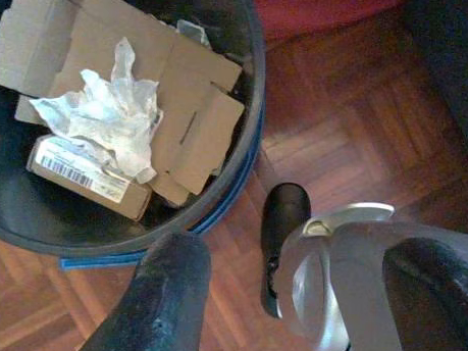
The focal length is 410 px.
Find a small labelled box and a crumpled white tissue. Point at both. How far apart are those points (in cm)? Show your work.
Small labelled box: pixel (88, 176), depth ≈ 44.2 cm
Crumpled white tissue: pixel (94, 104), depth ≈ 44.3 cm
Difference in the image plane ≈ 7.8 cm
Depth difference = 44.3 − 44.2 = 0.1 cm
Straight-line distance = √(difference in the image plane² + depth difference²) = √(7.8² + 0.1²) = 7.8 cm
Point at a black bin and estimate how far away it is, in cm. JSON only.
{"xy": [251, 101], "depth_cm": 35.0}
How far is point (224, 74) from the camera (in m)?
0.427
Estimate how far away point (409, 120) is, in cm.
61.8
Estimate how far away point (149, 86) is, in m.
0.460
